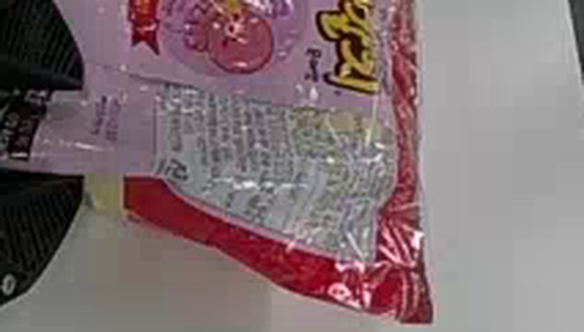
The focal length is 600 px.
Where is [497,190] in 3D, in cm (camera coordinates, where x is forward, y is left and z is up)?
(42.0, -14.2, -1.6)

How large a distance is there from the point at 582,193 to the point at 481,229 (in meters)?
0.165

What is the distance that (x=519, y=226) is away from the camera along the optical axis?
423 millimetres

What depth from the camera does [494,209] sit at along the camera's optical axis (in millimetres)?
410

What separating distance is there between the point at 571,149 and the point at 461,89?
149 millimetres

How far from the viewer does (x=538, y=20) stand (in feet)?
1.894

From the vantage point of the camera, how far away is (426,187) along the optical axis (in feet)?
1.208

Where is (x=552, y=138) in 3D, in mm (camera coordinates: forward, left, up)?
(503, -217, 24)

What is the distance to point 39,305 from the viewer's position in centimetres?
20.7

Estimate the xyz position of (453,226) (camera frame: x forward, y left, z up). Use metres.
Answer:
(0.373, -0.099, -0.036)

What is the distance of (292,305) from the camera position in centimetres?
27.6

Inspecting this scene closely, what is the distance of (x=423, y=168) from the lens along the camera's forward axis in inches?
14.68

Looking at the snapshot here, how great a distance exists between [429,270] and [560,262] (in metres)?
0.152

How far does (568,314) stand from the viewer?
425 mm

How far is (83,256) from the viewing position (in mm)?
223

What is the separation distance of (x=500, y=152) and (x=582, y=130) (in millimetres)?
159

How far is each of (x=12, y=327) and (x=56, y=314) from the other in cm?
1.5

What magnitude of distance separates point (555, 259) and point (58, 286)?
13.91 inches
